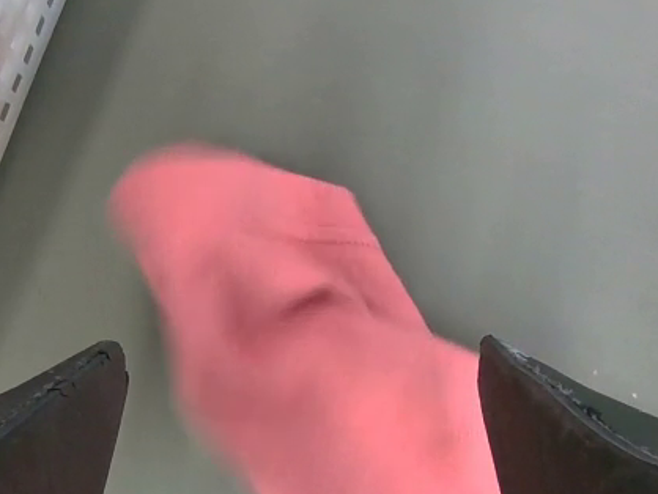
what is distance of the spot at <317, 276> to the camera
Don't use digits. Nineteen centimetres
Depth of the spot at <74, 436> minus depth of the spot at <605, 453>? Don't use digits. Three centimetres
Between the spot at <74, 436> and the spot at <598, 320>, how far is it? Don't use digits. Seventeen centimetres
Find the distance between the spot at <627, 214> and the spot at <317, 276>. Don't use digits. Eleven centimetres
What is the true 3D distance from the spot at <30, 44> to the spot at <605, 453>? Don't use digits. Twenty-one centimetres
